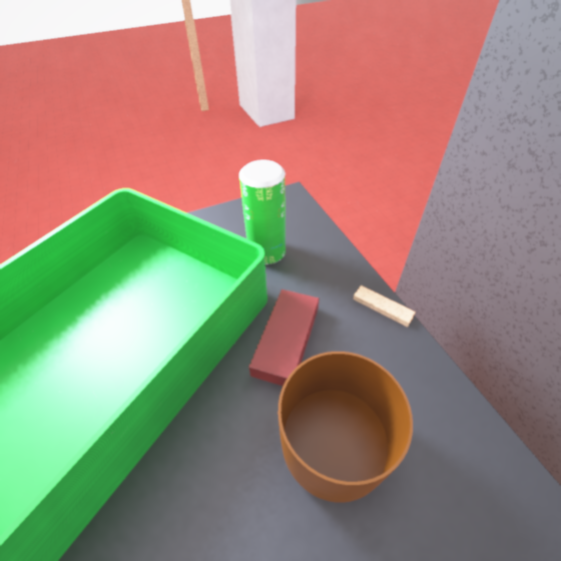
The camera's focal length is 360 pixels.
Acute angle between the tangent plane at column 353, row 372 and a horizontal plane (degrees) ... 89
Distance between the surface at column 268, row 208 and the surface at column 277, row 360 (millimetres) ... 176
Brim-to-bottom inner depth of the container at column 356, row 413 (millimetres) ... 74
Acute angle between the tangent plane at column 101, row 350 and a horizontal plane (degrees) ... 0
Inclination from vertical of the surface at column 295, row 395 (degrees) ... 2
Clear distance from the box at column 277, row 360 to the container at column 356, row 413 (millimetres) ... 14
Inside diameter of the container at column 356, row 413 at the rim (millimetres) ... 102
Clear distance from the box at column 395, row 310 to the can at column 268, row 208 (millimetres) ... 115
